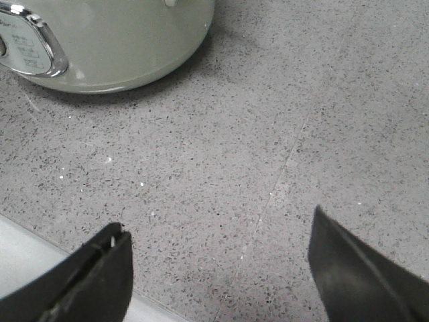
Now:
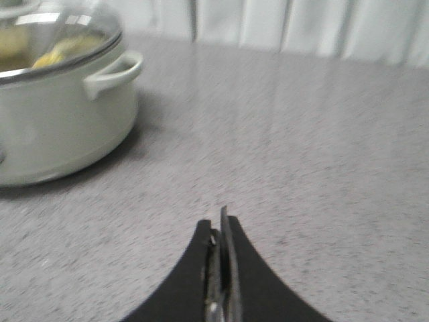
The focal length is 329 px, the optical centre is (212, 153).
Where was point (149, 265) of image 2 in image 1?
[223, 212]
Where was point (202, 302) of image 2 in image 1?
on the gripper
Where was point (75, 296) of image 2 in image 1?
[148, 232]
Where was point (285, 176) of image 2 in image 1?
[384, 126]
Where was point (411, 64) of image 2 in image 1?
out of view
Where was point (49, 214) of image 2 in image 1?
[117, 131]
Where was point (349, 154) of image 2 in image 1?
out of view
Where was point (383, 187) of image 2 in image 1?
out of view
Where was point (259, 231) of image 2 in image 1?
[344, 192]
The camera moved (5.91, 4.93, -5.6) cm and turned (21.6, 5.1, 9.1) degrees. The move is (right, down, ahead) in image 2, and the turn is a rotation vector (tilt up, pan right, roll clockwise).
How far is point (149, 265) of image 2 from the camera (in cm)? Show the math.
Match in image 1: (223, 212)
Lens distortion: small
With the camera's turn undone = (223, 212) rotated by (-21.6, -5.1, -9.1) degrees = (215, 356)
Parallax in y = 356 − 265 = 91 px
Pixels from centre = 356 − 153 = 203 px
Depth = (focal length × move down − pixels from centre × move ahead) / parallax = (329 × 4.93 − 203 × (-5.6)) / 91 = (1621.97 − (-1136.8)) / 91 = 2758.77 / 91 = 30.3 cm
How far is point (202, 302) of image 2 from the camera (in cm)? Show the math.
Match in image 1: it moves with the camera, so can't triangulate
Estimated depth ≈ 6.7 cm
